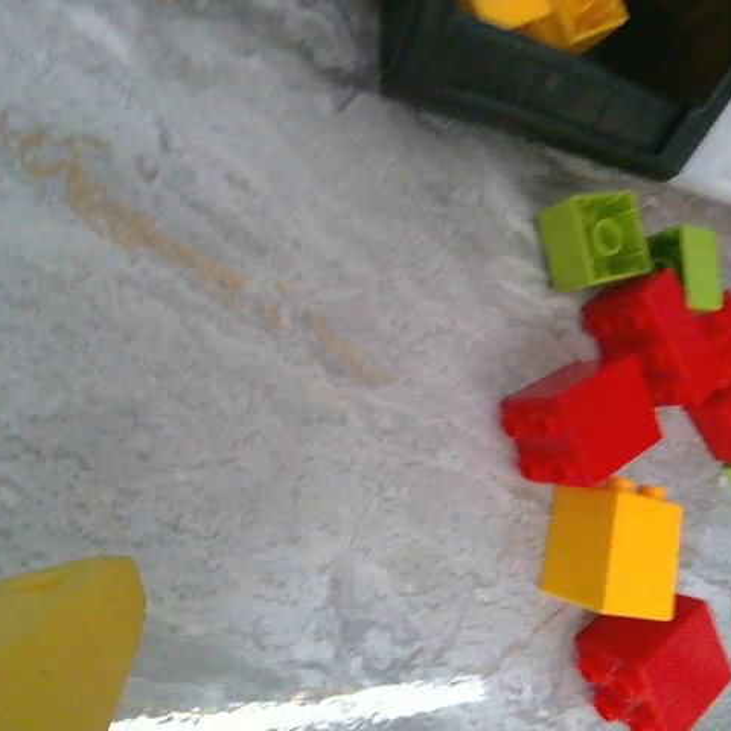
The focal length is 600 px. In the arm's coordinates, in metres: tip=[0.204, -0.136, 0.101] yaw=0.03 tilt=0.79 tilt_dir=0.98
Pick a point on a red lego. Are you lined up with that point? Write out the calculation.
Red lego: at (655, 673)
Where the gripper would land if it went straight down: (281, 534)
Gap right in the picture ≈ 0.116 m
Gap up in the picture ≈ -0.047 m
Picture right, in the arm's axes = (cos(yaw), sin(yaw)) = (cos(0.03), sin(0.03)) = (1.000, 0.030)
Picture up, in the arm's axes = (-sin(yaw), cos(yaw)) = (-0.030, 1.000)
Move = gap right × picture right + gap up × picture up = 0.116 × (1.000, 0.030) + (-0.047) × (-0.030, 1.000) = (0.117, -0.044) m
Target = tip + move = (0.204, -0.136) + (0.117, -0.044) = (0.321, -0.180) m
Length of the move = √(0.117² + (-0.044)²) = 0.125 m
Lined up (within 0.02 m)? 0.125 ≥ 0.02, so no
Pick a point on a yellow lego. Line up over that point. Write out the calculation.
Yellow lego: at (614, 533)
Where the gripper would land if it went straight down: (281, 534)
Gap right in the picture ≈ 0.098 m
Gap up in the picture ≈ -0.002 m
Picture right, in the arm's axes = (cos(yaw), sin(yaw)) = (cos(0.03), sin(0.03)) = (1.000, 0.030)
Picture up, in the arm's axes = (-sin(yaw), cos(yaw)) = (-0.030, 1.000)
Move = gap right × picture right + gap up × picture up = 0.098 × (1.000, 0.030) + (-0.002) × (-0.030, 1.000) = (0.098, 0.001) m
Target = tip + move = (0.204, -0.136) + (0.098, 0.001) = (0.302, -0.135) m
Length of the move = √(0.098² + 0.001²) = 0.098 m
Lined up already (within 0.02 m)? 0.098 ≥ 0.02, so no
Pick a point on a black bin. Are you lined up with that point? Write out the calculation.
Black bin: at (634, 102)
Where the gripper would land if it went straight down: (281, 534)
Gap right in the picture ≈ 0.100 m
Gap up in the picture ≈ 0.139 m
Picture right, in the arm's axes = (cos(yaw), sin(yaw)) = (cos(0.03), sin(0.03)) = (1.000, 0.030)
Picture up, in the arm's axes = (-sin(yaw), cos(yaw)) = (-0.030, 1.000)
Move = gap right × picture right + gap up × picture up = 0.100 × (1.000, 0.030) + 0.139 × (-0.030, 1.000) = (0.096, 0.142) m
Target = tip + move = (0.204, -0.136) + (0.096, 0.142) = (0.300, 0.006) m
Length of the move = √(0.096² + 0.142²) = 0.171 m
Lined up (within 0.02 m)? 0.171 ≥ 0.02, so no
